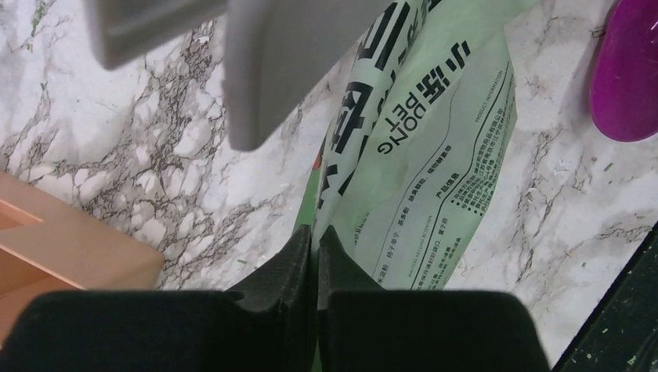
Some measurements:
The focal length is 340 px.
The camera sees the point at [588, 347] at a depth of 0.280 m.
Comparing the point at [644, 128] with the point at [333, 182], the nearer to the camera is the point at [333, 182].
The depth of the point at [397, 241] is 0.191 m.
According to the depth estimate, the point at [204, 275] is 0.301 m from the camera.
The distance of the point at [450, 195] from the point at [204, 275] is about 0.222 m.
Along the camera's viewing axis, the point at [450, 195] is 0.195 m out.
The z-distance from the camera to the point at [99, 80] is 0.296 m.
